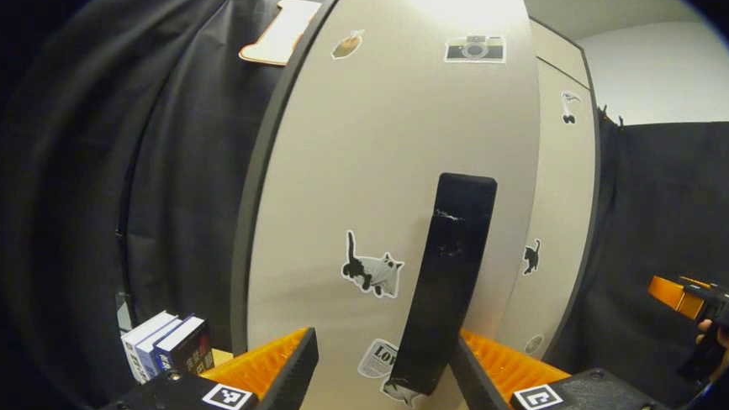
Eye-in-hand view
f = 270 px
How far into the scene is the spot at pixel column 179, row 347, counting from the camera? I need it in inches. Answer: 12.1 inches from the camera.
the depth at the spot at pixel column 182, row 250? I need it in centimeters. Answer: I'd say 53.5 centimeters.
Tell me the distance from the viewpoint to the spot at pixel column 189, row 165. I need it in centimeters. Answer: Depth: 52.9 centimeters.
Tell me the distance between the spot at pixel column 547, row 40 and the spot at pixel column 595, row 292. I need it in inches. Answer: My estimate is 33.2 inches.
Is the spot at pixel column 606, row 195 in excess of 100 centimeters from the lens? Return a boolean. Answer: false
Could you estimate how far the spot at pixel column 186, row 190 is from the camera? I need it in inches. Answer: 20.9 inches from the camera.
